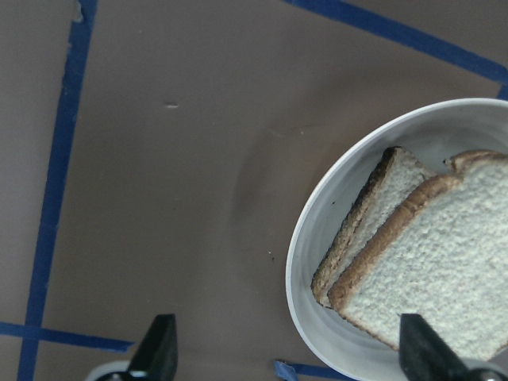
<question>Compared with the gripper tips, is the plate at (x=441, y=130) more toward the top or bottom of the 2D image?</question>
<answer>top</answer>
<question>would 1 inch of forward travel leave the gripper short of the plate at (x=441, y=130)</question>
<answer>yep</answer>
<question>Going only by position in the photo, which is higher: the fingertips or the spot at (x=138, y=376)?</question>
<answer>the fingertips</answer>
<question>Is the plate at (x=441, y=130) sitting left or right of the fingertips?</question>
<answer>right</answer>
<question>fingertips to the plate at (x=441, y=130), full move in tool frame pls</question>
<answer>9.7 cm right; 8.7 cm up; 6.9 cm forward</answer>
